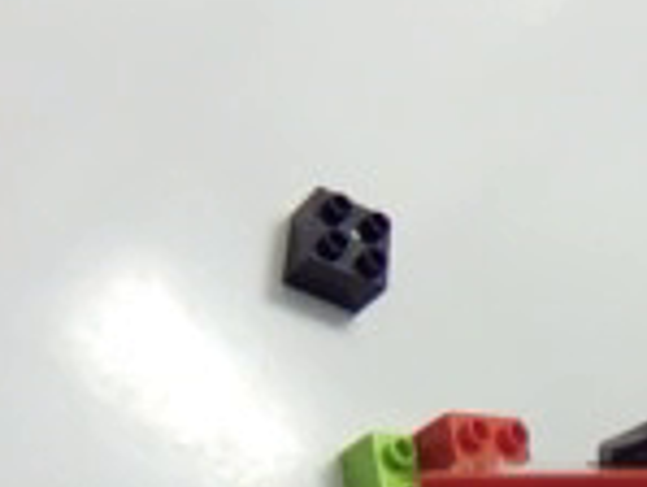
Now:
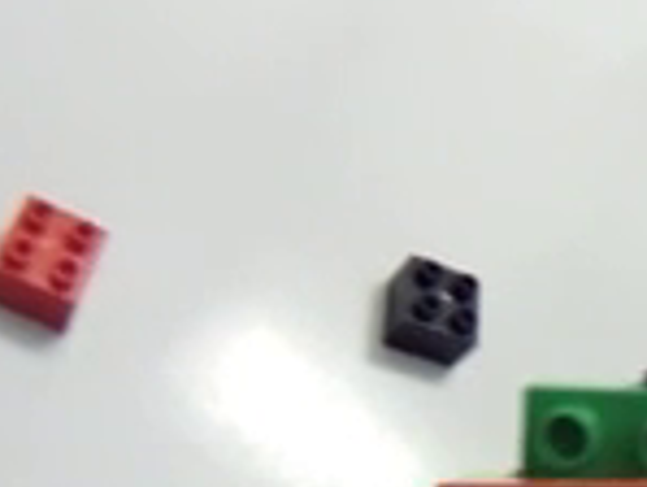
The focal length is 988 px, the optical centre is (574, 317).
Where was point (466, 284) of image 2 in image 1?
[377, 223]
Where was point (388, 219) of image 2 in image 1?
[289, 151]
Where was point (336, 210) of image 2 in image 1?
[241, 137]
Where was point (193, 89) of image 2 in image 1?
out of view
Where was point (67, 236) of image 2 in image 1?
out of view
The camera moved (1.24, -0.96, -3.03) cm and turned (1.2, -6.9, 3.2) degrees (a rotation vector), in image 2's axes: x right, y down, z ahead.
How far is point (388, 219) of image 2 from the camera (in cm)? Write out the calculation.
In image 1: (289, 151)
Lens distortion: too large to triangulate
Depth by eye ~ 39.8 cm
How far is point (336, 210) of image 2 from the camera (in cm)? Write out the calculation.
In image 1: (241, 137)
Lens distortion: too large to triangulate
Depth by eye ~ 38.3 cm
